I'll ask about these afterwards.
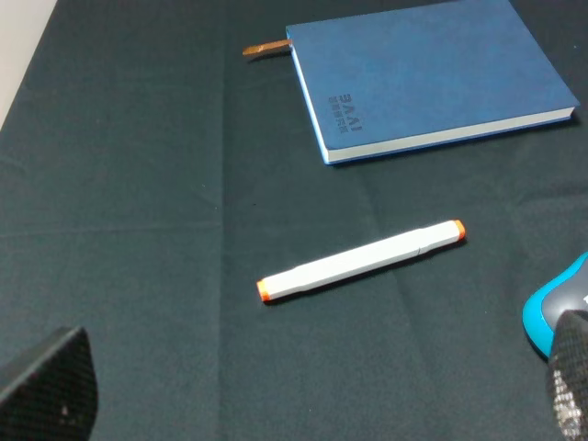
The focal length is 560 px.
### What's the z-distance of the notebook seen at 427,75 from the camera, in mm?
468 mm

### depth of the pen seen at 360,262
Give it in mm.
375 mm

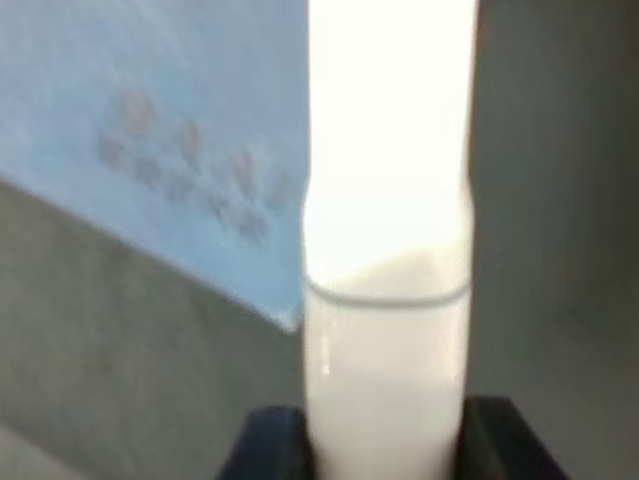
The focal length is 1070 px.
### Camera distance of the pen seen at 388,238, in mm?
95 mm

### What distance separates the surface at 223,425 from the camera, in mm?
115 mm

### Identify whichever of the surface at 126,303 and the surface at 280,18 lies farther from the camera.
the surface at 126,303

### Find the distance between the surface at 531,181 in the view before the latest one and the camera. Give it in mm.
429 mm

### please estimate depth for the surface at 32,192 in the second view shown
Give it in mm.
229 mm

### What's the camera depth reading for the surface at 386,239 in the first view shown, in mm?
387 mm

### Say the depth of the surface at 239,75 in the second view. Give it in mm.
210 mm

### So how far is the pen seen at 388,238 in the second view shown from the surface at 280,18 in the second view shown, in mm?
117 mm

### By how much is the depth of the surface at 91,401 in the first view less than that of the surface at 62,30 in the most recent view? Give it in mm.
90 mm

